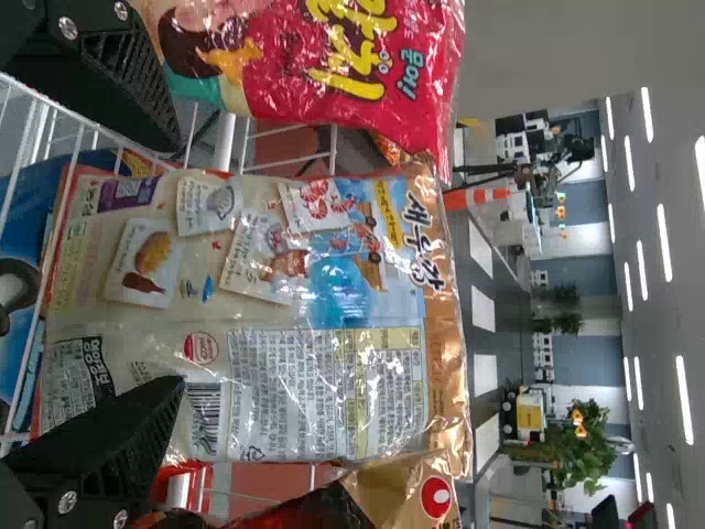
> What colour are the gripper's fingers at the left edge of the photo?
The gripper's fingers are black.
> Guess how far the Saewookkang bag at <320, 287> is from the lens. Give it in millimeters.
199
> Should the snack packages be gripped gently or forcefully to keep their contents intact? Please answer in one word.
Gently
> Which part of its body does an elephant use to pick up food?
Its trunk
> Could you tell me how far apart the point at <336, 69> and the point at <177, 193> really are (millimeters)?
108
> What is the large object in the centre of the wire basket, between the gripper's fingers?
A bag of snacks
